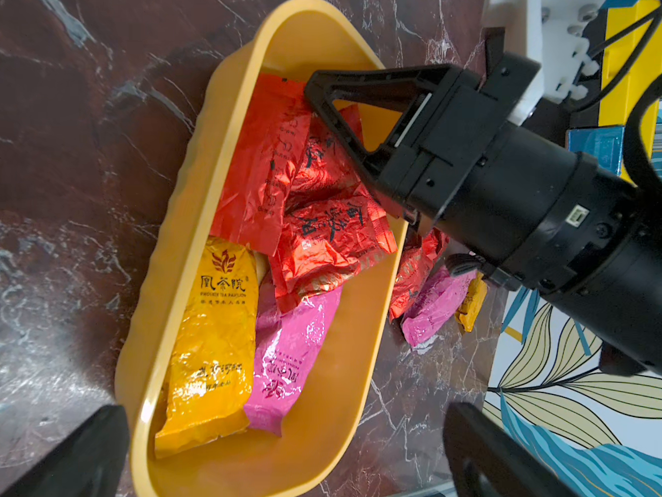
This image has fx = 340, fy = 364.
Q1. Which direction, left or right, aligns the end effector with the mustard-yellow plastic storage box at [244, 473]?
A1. left

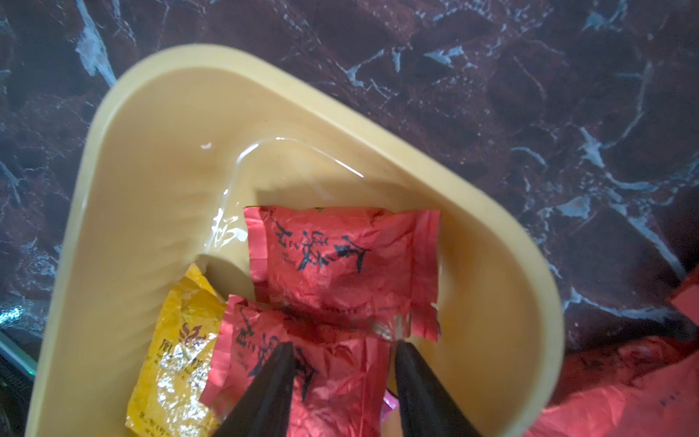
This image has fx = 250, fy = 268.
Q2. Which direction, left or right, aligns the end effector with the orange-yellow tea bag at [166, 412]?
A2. left

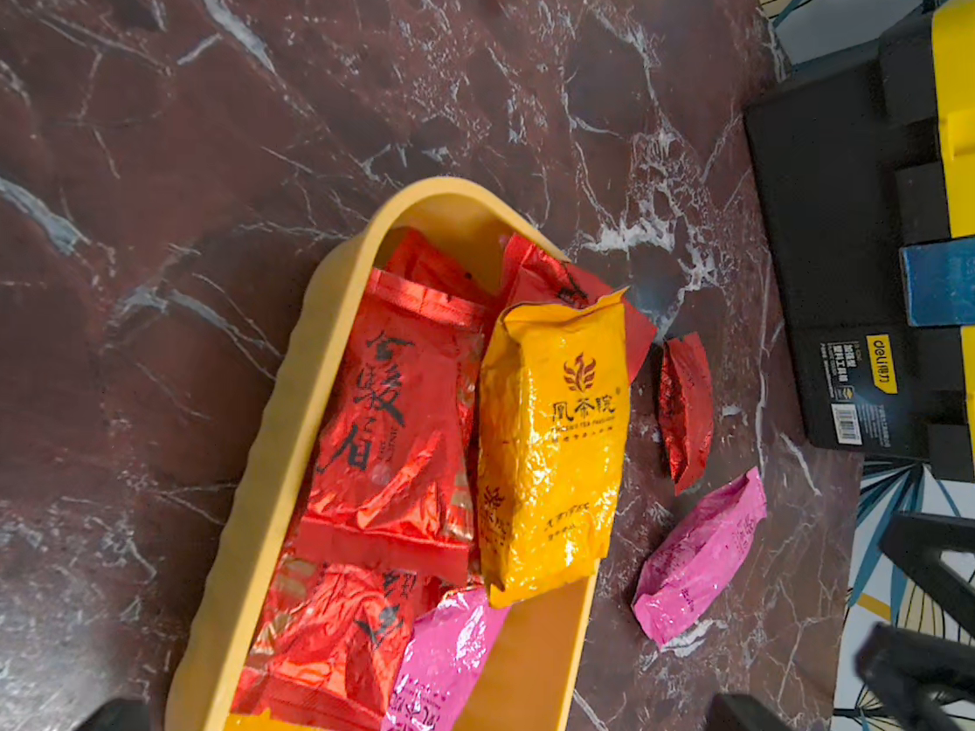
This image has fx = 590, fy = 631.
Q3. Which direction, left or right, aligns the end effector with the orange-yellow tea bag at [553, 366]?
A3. right

